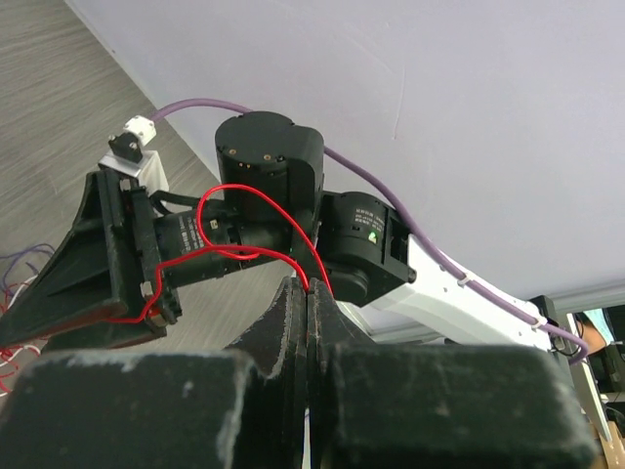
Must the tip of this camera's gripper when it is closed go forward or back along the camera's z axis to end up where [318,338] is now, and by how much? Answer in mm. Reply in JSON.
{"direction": "back", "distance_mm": 66}

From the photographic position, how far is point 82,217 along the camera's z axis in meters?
0.25

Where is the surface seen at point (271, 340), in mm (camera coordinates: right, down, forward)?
(-9, 23, 83)

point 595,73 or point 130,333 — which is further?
point 595,73

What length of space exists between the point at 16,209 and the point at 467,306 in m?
0.51

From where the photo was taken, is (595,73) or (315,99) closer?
(595,73)

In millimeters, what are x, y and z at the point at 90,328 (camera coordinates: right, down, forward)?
(-165, 68, 281)

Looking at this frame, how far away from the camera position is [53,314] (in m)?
0.23

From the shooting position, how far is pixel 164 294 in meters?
0.26

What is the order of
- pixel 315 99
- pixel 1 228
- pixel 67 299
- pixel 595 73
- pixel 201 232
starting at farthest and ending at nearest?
1. pixel 315 99
2. pixel 595 73
3. pixel 1 228
4. pixel 201 232
5. pixel 67 299

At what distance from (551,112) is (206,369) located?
0.63 m

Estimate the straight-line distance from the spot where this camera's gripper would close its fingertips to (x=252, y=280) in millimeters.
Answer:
568

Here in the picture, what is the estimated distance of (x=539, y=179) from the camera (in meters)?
0.59

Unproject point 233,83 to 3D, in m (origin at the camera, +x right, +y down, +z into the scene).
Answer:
(-0.134, -0.258, 0.644)

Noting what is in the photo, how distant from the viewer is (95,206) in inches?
10.19

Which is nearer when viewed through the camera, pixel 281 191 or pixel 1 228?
pixel 281 191

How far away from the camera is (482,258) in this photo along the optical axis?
2.336 feet

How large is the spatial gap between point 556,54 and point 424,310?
404 mm

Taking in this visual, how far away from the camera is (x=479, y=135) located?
22.66 inches

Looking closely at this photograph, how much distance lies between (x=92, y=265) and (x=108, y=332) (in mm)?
63

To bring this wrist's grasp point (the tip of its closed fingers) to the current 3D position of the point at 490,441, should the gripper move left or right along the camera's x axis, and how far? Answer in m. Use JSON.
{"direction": "right", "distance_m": 0.017}

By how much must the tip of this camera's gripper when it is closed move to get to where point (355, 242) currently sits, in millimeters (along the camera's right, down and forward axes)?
(34, -14, 128)

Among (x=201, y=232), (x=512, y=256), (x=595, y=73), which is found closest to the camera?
(x=201, y=232)

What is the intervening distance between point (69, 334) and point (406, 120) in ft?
1.71

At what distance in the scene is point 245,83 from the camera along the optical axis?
0.64m

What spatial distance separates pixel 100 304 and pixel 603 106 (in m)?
0.62

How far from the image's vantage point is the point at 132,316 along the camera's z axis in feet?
0.82
